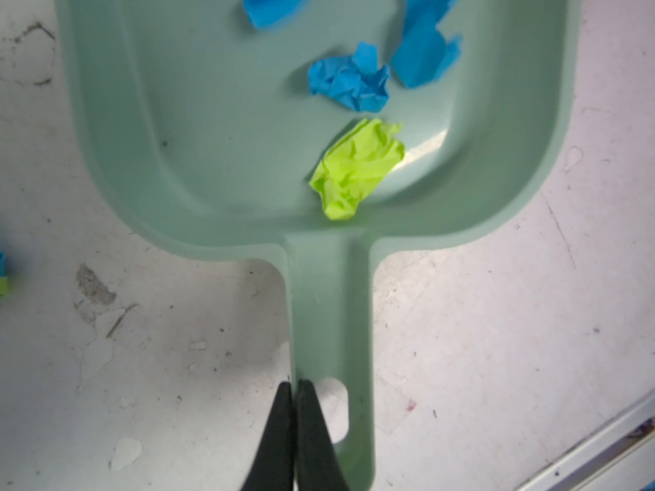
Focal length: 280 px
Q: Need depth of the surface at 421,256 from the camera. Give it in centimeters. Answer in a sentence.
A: The surface at 421,256 is at a depth of 12.4 centimeters.
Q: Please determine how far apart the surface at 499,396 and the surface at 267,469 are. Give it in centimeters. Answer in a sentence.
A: The 3D distance between the surface at 499,396 and the surface at 267,469 comes to 12.0 centimeters.
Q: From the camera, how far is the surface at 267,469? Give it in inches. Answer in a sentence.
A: The surface at 267,469 appears at a camera distance of 2.4 inches.
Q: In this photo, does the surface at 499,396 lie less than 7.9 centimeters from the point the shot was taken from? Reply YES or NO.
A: NO
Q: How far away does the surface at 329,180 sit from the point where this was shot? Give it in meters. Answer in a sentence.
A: The surface at 329,180 is at a depth of 0.106 meters.
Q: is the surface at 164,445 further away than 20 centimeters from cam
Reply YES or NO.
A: NO
